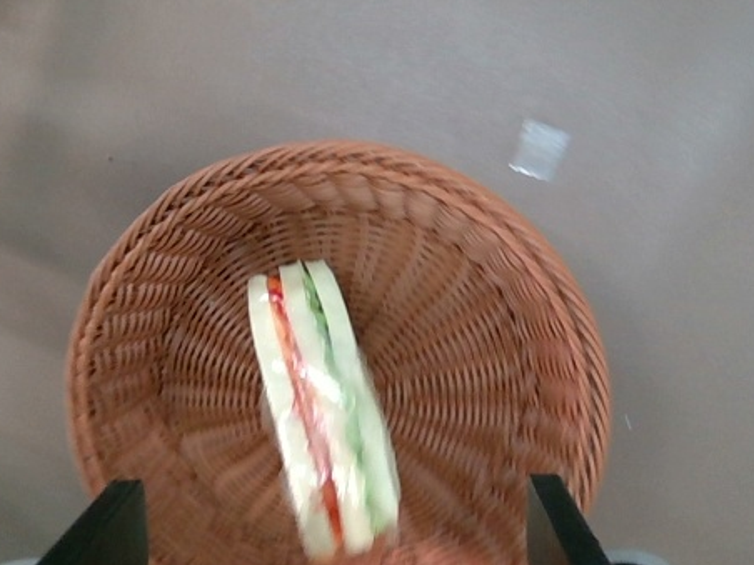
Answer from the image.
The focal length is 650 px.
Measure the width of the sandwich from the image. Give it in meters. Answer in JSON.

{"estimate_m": 0.050}

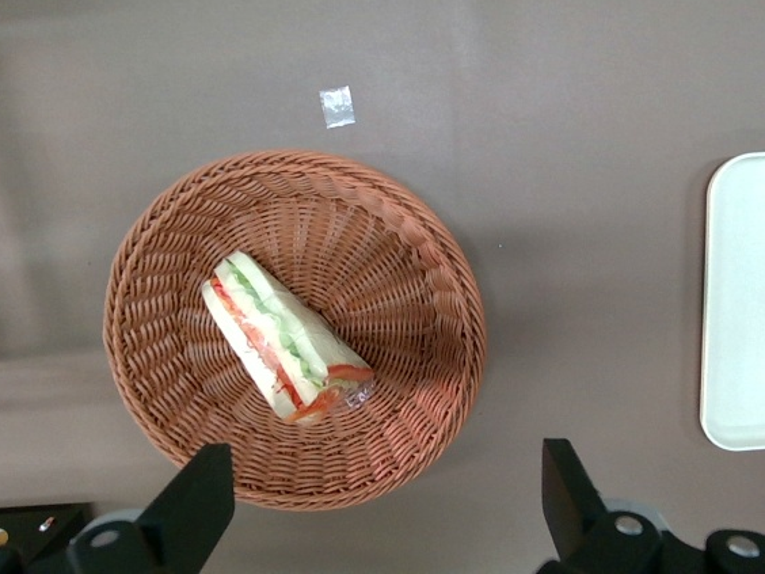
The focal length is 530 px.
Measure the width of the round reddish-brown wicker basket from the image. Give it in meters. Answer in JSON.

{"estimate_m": 0.295}

